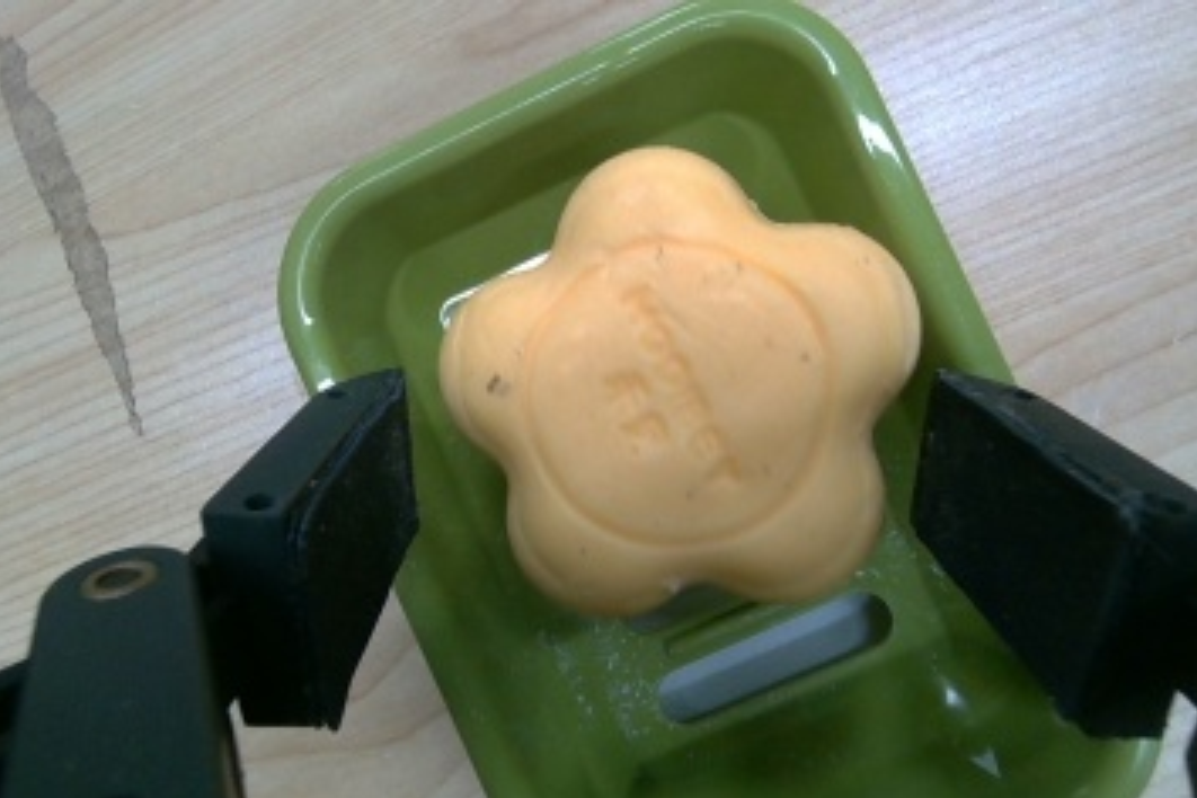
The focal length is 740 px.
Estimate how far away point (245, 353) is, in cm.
14.7
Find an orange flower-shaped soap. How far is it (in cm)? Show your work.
Pixel: (681, 383)
Endpoints: (620, 614), (720, 172)
Span in pixels = sqrt((720 - 620)^2 + (614 - 172)^2) = 453 px
Actual span ≈ 5.1 cm
Depth = focal length * actual span / span in pixels = 740 * 5.1 / 453 = 8.3 cm
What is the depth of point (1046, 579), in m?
0.07
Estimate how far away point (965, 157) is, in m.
0.13
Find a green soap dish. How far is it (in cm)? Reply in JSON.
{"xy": [333, 255], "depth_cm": 11.1}
